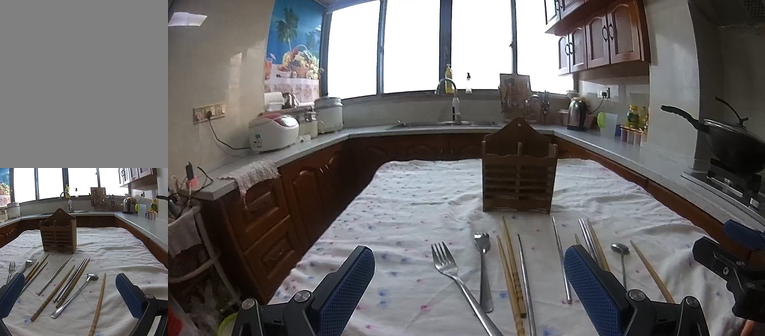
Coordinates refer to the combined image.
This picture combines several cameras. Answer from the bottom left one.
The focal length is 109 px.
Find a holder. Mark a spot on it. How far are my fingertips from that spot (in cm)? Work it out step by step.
Where the fingertips would meet: at (70, 271), depth: about 12.9 cm
Holder: at (58, 235), depth: about 44.6 cm
Ahead = object depth - fingertip depth = 44.6 - 12.9 = 31.7 cm
Right of the fingertips: about -4.9 cm
Down from the fingertips: about -6.1 cm
Straight-line distance = sqrt(ahead^2 + right^2 + down^2) = sqrt(31.7^2 + (-4.9)^2 + (-6.1)^2) = 32.7 cm
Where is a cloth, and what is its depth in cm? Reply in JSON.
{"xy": [129, 255], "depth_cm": 39.0}
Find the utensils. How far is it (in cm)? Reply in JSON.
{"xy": [67, 283], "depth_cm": 28.1}
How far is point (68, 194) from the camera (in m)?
1.879
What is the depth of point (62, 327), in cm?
15.6
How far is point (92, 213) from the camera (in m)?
1.471
